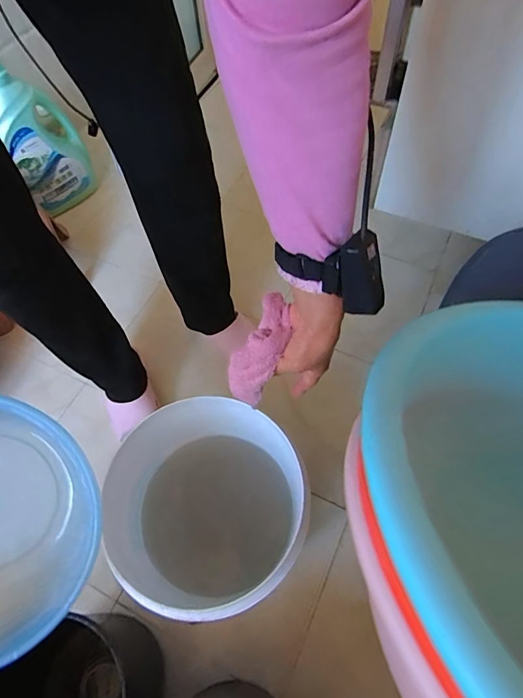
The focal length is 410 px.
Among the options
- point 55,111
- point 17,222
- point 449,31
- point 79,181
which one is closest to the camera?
point 449,31

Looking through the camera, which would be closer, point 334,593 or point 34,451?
point 34,451

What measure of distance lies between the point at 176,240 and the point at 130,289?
39.7cm

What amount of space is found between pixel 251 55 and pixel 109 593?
30.55 inches

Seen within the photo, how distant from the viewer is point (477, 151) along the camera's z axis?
523mm

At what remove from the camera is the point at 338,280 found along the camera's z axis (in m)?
0.353

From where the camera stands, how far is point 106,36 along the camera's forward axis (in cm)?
46.4

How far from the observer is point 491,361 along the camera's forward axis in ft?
1.330

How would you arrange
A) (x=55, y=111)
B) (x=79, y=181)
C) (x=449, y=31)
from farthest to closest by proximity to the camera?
1. (x=79, y=181)
2. (x=55, y=111)
3. (x=449, y=31)

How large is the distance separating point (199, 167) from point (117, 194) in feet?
1.751

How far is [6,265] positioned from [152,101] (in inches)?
10.88

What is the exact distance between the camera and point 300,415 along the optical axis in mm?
814

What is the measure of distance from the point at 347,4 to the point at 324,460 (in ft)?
2.407

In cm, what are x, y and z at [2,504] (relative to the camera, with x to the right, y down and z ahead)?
(-29.9, 18.0, 47.9)

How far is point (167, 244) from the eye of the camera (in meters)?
0.699

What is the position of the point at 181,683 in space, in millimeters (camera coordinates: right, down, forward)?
(-120, 501, 620)

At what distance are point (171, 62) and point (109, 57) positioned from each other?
0.070 m

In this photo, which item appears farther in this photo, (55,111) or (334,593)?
(55,111)

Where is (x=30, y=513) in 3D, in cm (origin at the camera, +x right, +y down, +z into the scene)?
(-26.9, 19.1, 48.1)

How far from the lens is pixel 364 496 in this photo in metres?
0.228

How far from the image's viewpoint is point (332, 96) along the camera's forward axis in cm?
27.1

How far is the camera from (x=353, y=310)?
0.367 metres

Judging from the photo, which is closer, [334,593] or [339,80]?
[339,80]
